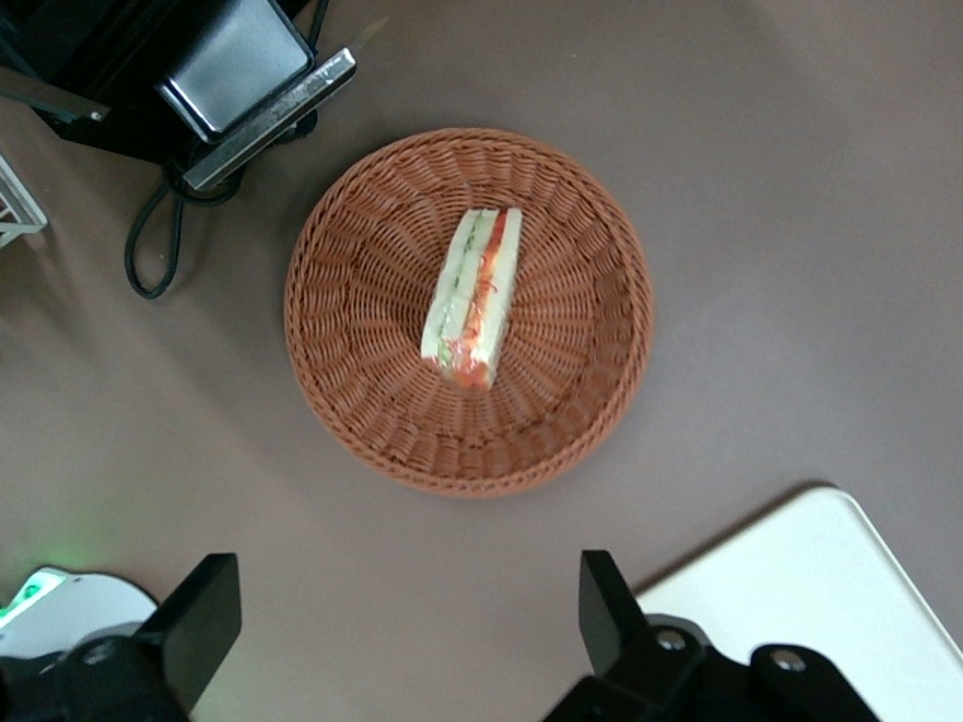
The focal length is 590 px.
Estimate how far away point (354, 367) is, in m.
0.52
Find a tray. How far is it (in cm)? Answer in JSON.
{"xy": [813, 572], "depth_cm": 54.0}
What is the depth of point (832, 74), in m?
0.46
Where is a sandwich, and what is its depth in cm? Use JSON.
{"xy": [474, 295], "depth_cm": 41.4}
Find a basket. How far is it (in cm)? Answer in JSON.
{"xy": [363, 378], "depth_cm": 51.9}
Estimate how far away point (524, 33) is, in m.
0.47
